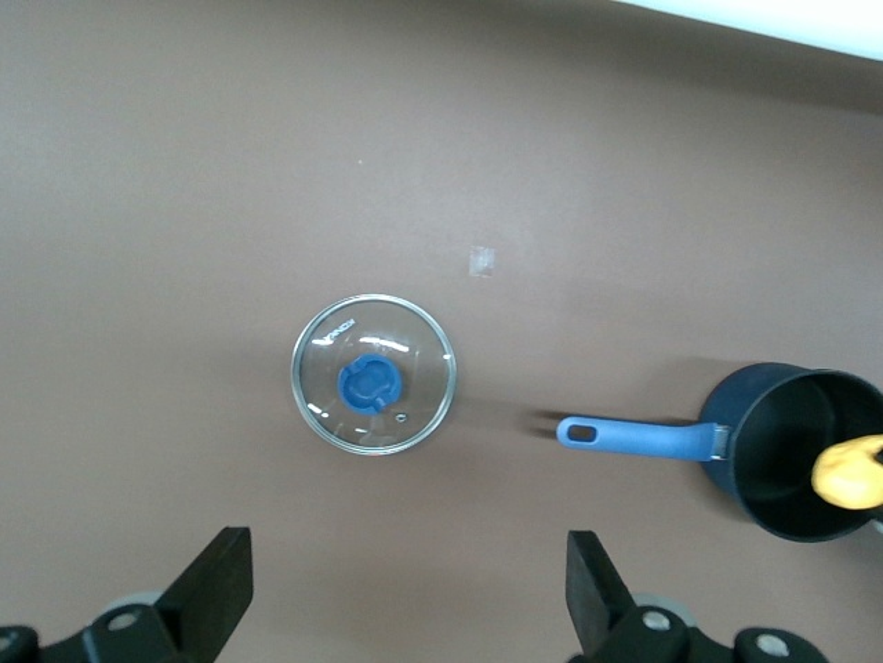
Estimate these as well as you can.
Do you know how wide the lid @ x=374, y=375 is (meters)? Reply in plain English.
The real width of the lid @ x=374, y=375 is roughly 0.172 meters.

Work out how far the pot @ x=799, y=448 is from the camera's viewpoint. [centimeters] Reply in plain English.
Along the camera's viewing axis, the pot @ x=799, y=448 is 57.9 centimeters out.

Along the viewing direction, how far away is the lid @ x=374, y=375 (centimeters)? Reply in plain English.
Along the camera's viewing axis, the lid @ x=374, y=375 is 51.7 centimeters out.

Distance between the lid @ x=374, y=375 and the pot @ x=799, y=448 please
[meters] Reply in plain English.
Measured in 3D, the distance from the lid @ x=374, y=375 to the pot @ x=799, y=448 is 0.467 meters.

